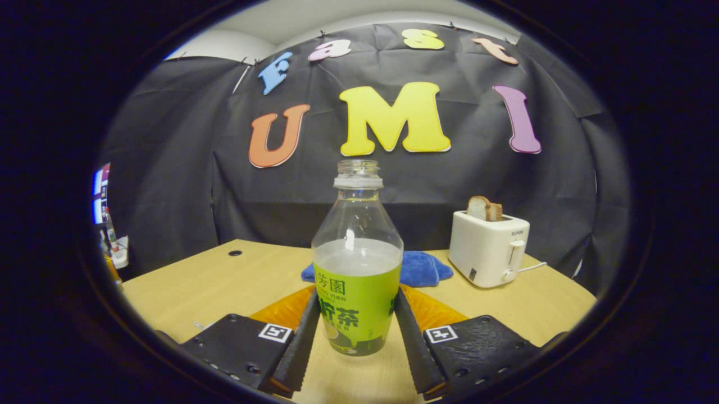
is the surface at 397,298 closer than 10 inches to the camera Yes
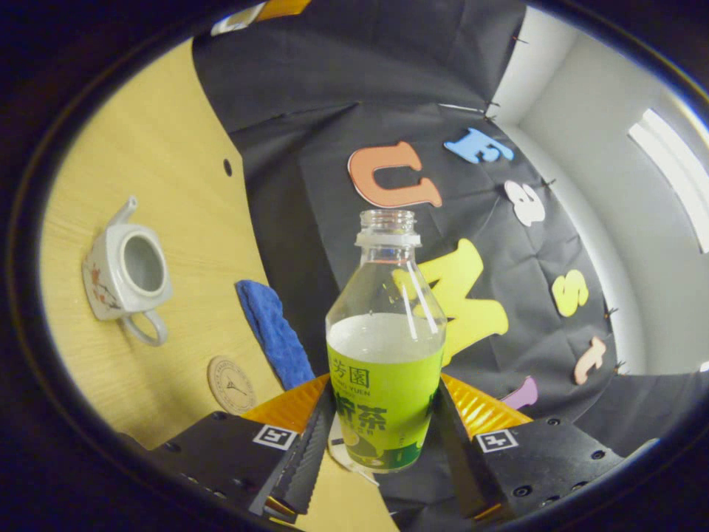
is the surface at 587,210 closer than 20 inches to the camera No
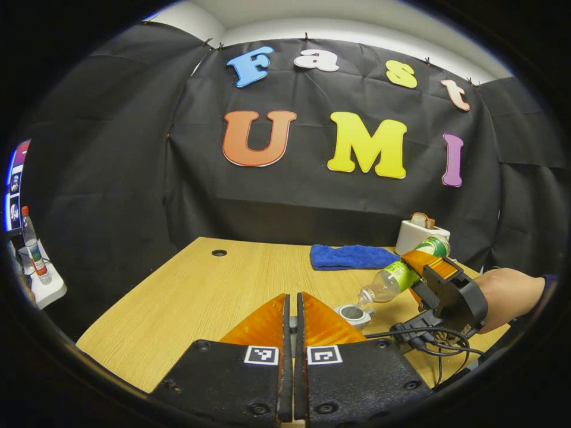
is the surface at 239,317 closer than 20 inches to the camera Yes
